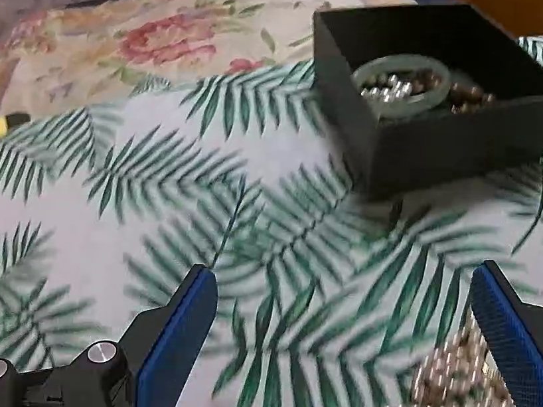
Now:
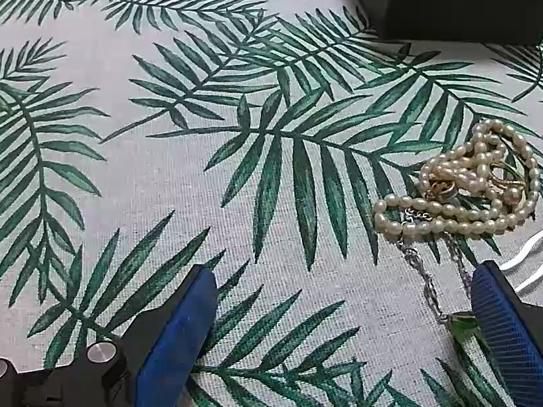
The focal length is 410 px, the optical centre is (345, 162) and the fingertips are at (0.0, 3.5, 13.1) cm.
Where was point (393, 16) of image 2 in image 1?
[379, 179]
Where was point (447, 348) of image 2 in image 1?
out of view
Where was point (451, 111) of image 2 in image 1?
[446, 287]
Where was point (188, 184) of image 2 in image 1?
out of view
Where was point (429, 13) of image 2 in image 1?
[418, 165]
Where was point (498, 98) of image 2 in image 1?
[496, 253]
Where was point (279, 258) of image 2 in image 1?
out of view
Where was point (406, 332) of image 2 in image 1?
out of view
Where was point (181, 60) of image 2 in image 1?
[170, 261]
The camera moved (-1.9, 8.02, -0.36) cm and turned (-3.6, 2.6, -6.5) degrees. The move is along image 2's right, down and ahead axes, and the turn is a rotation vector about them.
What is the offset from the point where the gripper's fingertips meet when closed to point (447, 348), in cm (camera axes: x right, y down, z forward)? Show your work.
Match in image 1: out of view, so can't triangulate
Estimated depth ~ 12.1 cm
Right of the camera ~ 3.3 cm
Down from the camera ~ 6.1 cm
Offset = (right, down, depth) - fingertips = (3.3, 6.1, 12.1) - (0.0, 3.5, 13.1) = (3.3, 2.6, -1.0) cm
Between the fingers? no
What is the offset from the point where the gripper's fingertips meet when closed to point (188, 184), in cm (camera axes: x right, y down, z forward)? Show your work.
Match in image 1: out of view, so can't triangulate
Estimated depth ~ 14.7 cm
Right of the camera ~ -6.0 cm
Down from the camera ~ 0.8 cm
Offset = (right, down, depth) - fingertips = (-6.0, 0.8, 14.7) - (0.0, 3.5, 13.1) = (-6.0, -2.7, 1.6) cm
Between the fingers? no
